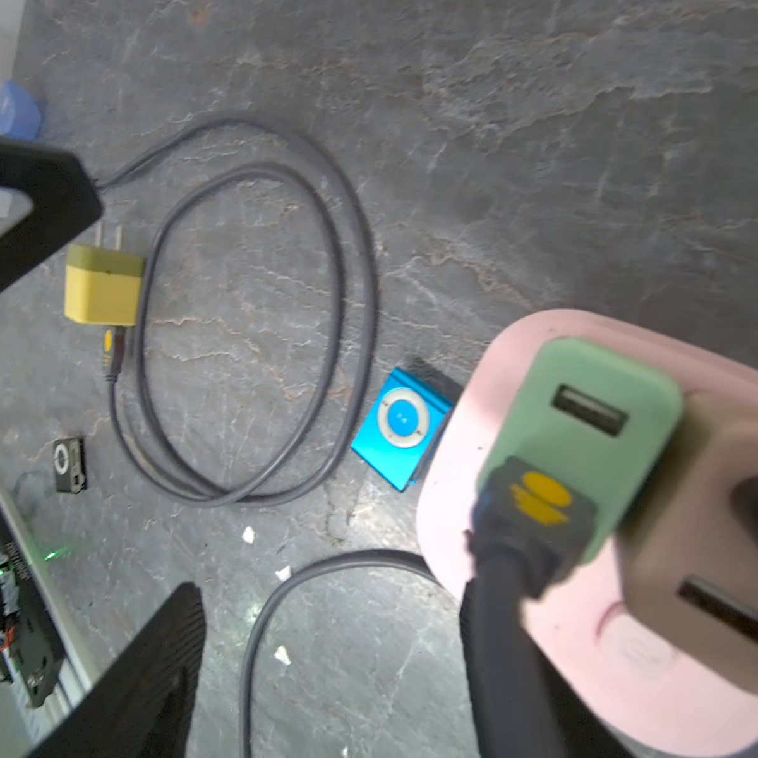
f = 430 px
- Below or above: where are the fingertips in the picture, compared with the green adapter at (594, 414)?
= Below.
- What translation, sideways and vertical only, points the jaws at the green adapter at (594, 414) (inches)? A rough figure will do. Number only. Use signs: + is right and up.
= 2, 2
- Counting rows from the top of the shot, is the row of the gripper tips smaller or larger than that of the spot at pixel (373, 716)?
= Smaller.
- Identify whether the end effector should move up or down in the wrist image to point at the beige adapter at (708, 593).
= up
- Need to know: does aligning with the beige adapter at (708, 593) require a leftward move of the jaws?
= No.
